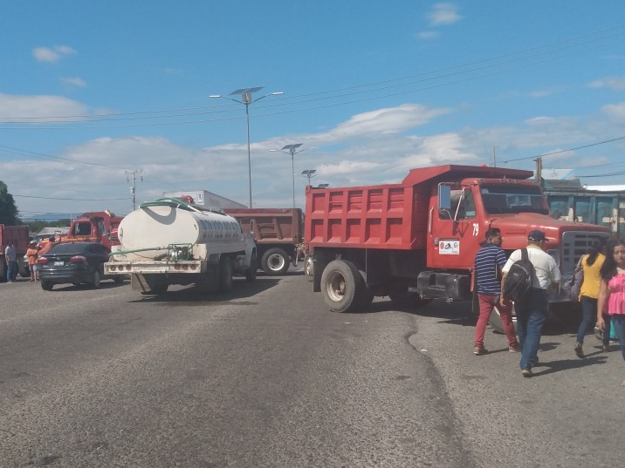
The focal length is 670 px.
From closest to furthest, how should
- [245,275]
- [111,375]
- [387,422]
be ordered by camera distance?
[387,422] → [111,375] → [245,275]

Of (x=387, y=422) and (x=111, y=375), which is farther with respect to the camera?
(x=111, y=375)

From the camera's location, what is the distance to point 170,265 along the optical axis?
16283 millimetres

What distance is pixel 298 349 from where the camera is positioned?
948cm

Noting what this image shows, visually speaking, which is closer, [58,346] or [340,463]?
[340,463]

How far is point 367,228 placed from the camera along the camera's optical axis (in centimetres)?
1361

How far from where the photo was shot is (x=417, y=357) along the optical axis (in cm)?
896

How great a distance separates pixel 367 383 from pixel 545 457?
8.77 ft

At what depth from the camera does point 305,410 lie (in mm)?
6346

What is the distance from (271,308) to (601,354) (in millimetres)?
7249

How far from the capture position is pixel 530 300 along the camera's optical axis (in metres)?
7.99

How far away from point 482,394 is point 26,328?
27.8 feet

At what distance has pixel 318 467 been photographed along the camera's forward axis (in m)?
4.87

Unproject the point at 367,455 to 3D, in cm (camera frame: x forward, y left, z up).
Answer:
(513, -41, -168)

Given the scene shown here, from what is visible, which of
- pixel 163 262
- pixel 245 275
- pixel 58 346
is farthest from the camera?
pixel 245 275

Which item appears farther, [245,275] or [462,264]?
[245,275]

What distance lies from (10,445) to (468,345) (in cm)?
652

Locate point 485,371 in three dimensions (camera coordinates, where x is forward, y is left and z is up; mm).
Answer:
(8082, -2062, -1642)

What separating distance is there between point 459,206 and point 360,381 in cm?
518

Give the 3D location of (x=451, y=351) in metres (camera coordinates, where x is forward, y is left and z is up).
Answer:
(9.41, -1.93, -1.64)

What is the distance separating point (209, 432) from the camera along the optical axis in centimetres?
567

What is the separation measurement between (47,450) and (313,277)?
1011 centimetres

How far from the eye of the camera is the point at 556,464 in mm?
4939
